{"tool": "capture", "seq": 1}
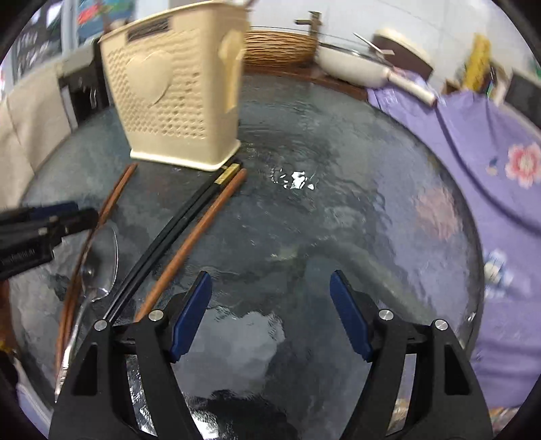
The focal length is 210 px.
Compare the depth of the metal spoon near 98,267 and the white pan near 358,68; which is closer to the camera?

the metal spoon

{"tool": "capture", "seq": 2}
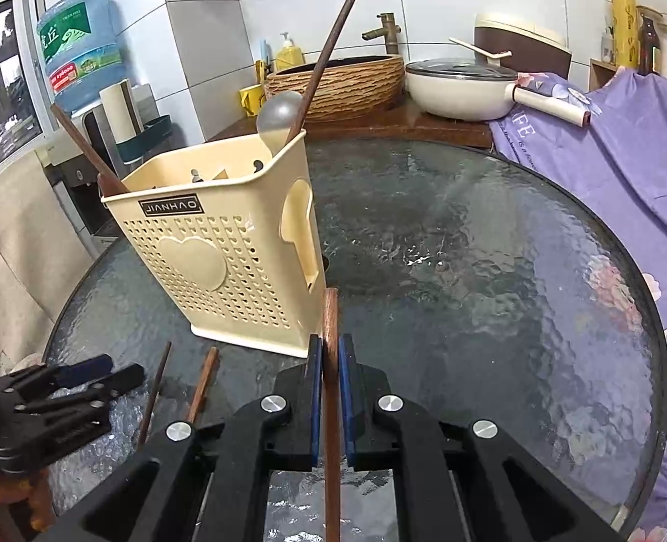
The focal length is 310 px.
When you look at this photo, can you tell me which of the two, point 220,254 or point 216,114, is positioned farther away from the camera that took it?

point 216,114

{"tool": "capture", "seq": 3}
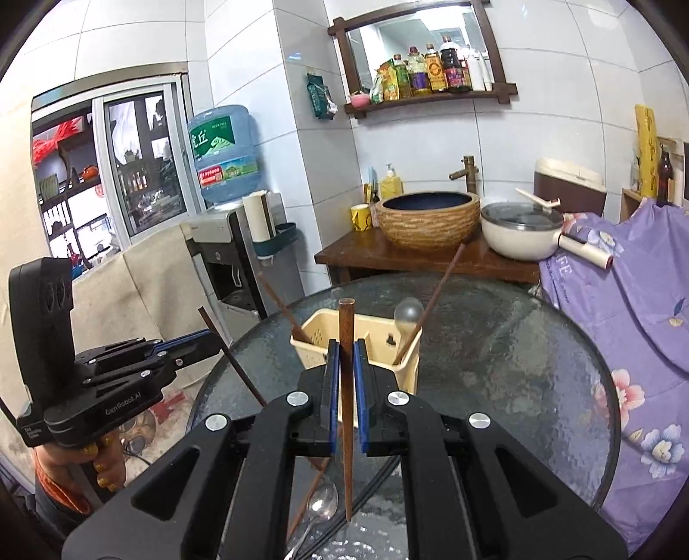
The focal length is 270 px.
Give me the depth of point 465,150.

37 inches

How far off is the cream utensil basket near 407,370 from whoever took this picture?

10 inches

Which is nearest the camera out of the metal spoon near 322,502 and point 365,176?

the metal spoon near 322,502

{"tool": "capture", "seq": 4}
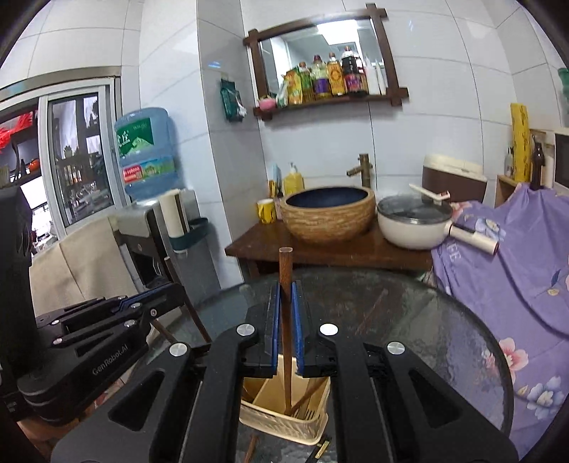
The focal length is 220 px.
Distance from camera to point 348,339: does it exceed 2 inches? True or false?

true

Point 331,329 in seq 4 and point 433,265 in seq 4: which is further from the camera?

point 433,265 in seq 4

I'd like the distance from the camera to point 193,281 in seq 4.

37 inches

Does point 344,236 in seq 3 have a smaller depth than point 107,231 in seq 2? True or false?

false

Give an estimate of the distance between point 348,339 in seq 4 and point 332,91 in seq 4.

40 inches

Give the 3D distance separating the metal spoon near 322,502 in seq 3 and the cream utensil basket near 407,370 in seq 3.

8 inches

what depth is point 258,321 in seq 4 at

3 inches

